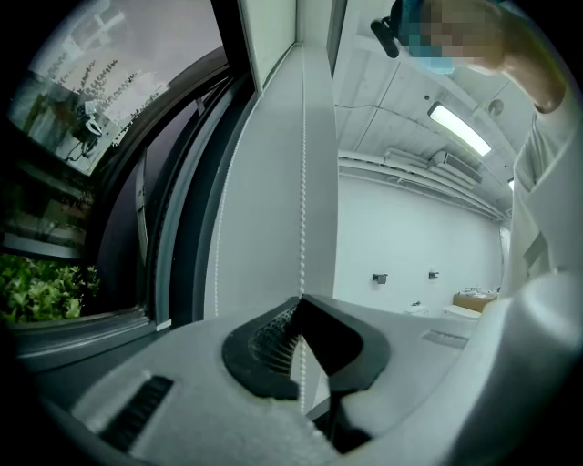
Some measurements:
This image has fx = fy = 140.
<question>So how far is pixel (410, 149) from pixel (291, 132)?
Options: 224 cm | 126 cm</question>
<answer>224 cm</answer>
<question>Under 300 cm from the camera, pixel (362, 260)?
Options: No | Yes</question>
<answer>Yes</answer>
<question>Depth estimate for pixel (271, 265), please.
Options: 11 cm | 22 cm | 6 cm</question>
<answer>22 cm</answer>
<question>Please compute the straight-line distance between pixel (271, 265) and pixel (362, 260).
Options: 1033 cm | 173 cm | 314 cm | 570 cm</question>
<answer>173 cm</answer>
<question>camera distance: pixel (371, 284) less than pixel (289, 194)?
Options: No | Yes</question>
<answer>No</answer>
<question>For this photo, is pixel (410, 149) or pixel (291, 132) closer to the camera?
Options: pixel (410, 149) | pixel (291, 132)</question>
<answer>pixel (291, 132)</answer>
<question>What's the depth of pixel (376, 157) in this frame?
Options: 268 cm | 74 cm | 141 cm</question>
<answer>141 cm</answer>
